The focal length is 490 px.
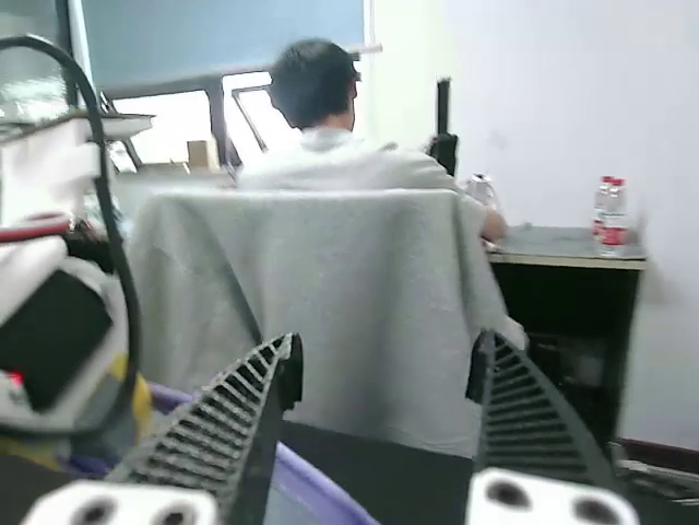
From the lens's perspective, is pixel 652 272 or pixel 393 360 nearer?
pixel 393 360

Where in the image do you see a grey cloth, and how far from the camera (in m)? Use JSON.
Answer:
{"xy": [329, 296], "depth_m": 0.595}

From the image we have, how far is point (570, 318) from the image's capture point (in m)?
1.43

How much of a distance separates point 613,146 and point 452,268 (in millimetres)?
1192

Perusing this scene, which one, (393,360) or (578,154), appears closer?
(393,360)

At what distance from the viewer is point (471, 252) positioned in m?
0.59

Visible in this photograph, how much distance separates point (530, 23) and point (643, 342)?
1.03 meters

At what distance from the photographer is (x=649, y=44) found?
1.42 metres

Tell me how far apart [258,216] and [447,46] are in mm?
1365

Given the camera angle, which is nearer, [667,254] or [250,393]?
[250,393]

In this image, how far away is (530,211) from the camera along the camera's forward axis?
165.7 cm

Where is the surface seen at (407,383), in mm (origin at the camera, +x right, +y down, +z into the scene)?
(80, 157, 612)

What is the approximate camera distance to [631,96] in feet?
4.78

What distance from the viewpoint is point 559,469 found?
8.0cm

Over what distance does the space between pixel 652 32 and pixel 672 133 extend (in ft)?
0.97

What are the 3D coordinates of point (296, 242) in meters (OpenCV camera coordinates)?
(-0.057, -0.016, 0.599)

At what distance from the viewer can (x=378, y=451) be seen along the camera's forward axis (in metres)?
0.42

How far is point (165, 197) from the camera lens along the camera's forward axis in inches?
25.07
